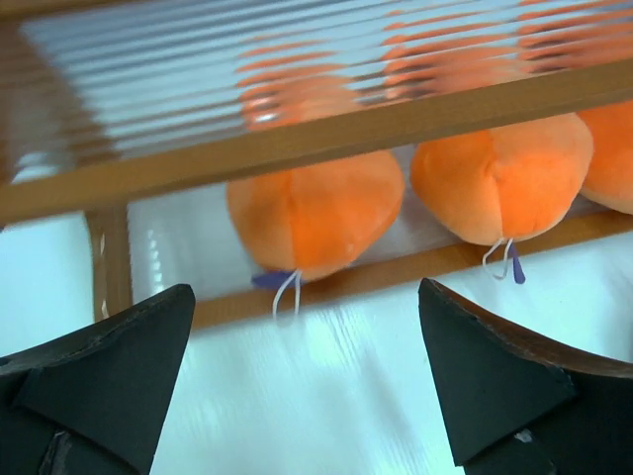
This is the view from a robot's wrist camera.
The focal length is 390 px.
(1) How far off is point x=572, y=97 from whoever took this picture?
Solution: 183 mm
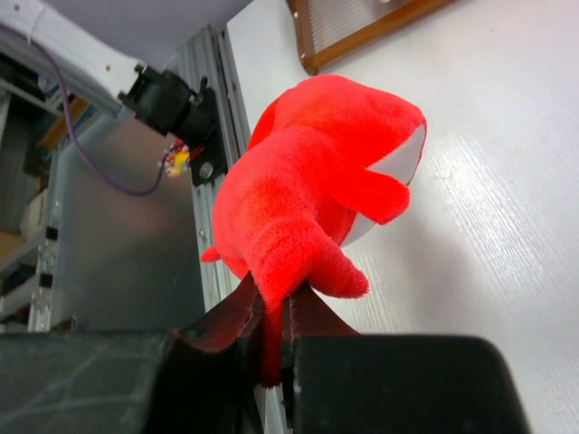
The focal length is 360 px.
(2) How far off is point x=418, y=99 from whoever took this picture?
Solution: 424 mm
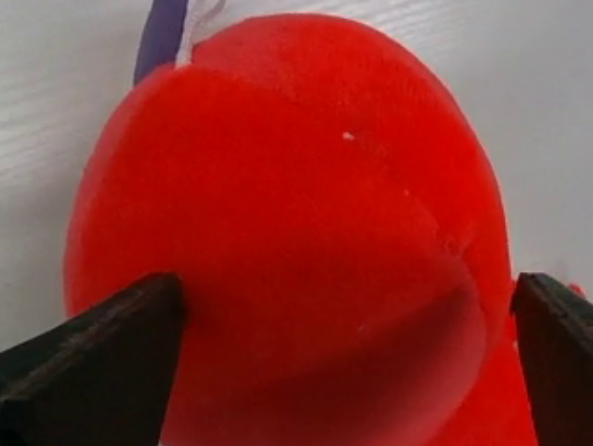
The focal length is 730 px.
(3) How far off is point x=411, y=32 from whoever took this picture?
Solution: 258 mm
